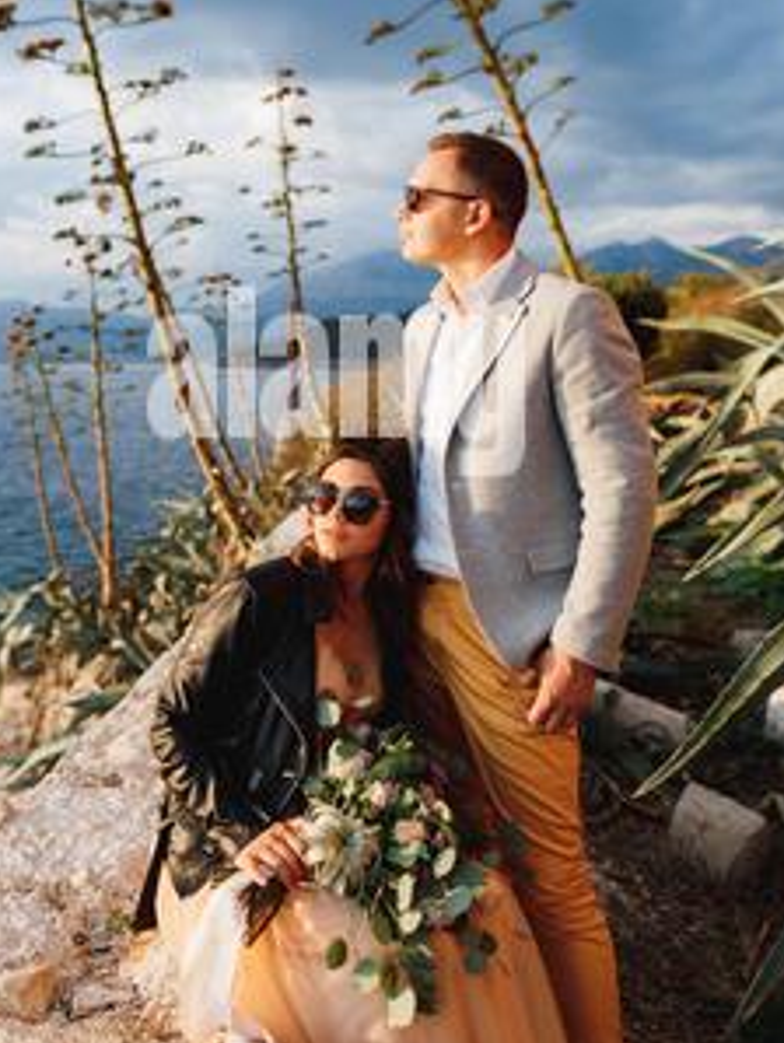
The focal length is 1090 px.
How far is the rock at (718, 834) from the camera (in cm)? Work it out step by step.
Edge pixels: (670, 815), (762, 860)
Real size ≈ 28.8 cm
Size in the image = √((762 - 670)² + (860 - 815)²) = 102 px
Distance from the camera = focal length · real size / size in the image = 1090 · 28.8 / 102 = 307.8 cm
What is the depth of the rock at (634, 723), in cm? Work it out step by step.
Edge pixels: (592, 700), (684, 738)
Real size ≈ 32.8 cm
Size in the image = √((684 - 592)² + (738 - 700)²) = 100 px
Distance from the camera = focal length · real size / size in the image = 1090 · 32.8 / 100 = 357.5 cm
